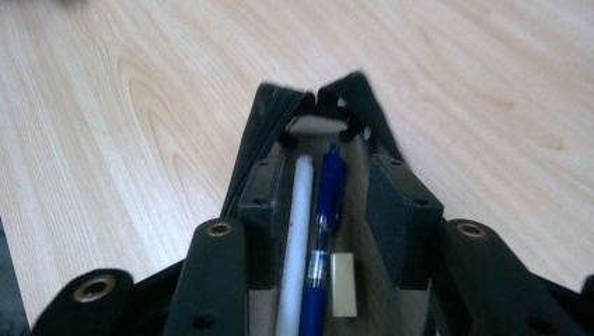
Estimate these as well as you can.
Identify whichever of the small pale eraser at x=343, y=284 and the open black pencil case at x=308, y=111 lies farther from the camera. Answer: The open black pencil case
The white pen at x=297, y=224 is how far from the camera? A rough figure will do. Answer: 18 cm
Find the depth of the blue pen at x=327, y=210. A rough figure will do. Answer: 19 cm
